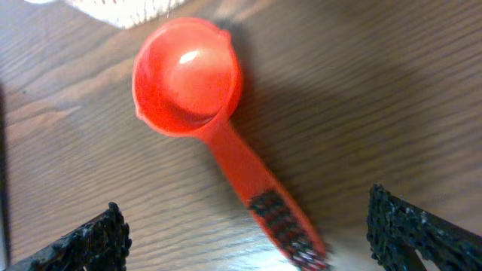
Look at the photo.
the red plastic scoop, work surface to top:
3.1 cm.
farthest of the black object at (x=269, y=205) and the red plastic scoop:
The red plastic scoop.
